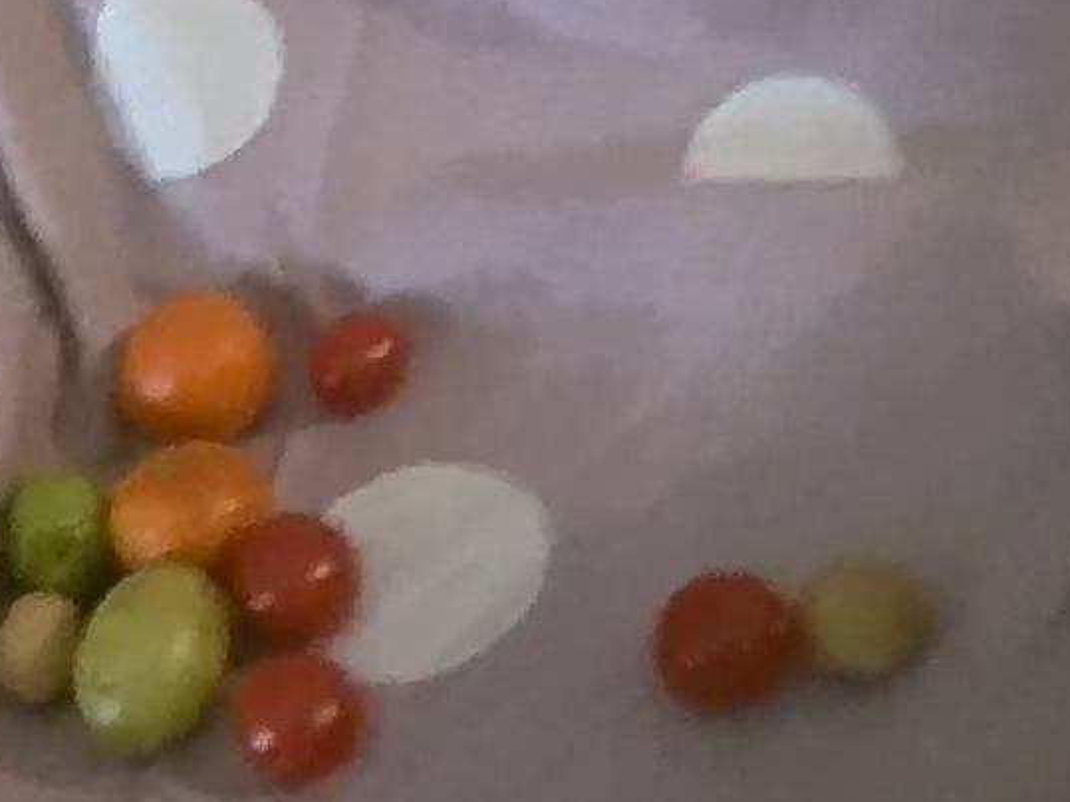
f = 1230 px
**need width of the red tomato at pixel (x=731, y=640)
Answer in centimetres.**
3.0 centimetres

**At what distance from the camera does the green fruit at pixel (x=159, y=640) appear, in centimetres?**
25.4 centimetres

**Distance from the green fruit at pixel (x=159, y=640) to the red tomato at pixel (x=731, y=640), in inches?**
4.8 inches

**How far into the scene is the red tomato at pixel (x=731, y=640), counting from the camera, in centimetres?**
23.9 centimetres

